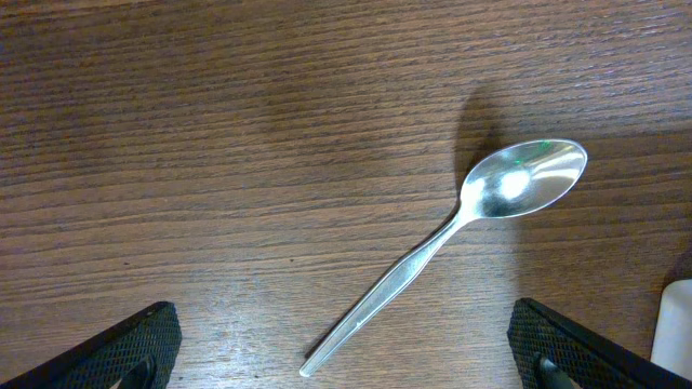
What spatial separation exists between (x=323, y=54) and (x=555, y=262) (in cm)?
11.8

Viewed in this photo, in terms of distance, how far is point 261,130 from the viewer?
124mm

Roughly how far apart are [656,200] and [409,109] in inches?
3.88

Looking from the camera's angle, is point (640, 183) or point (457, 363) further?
point (457, 363)

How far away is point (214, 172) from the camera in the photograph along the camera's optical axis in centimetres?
12.9

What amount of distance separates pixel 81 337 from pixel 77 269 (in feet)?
0.120

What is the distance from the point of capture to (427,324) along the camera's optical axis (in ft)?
0.492

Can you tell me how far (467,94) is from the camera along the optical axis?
0.386 ft

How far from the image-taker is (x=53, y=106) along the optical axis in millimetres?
123

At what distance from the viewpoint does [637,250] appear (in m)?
0.135

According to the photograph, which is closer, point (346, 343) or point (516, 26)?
point (516, 26)

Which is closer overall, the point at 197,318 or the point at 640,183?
the point at 640,183

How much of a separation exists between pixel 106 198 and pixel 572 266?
184mm

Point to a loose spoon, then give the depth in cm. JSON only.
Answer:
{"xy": [508, 188], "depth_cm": 11.6}

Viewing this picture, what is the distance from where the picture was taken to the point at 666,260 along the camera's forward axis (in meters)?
0.136

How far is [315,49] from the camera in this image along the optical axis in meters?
0.114

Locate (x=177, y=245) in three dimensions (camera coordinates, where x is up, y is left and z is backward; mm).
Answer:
(-20, 68, -140)

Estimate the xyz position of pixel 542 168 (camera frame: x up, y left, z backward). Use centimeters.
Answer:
(0.9, -6.1, -10.9)
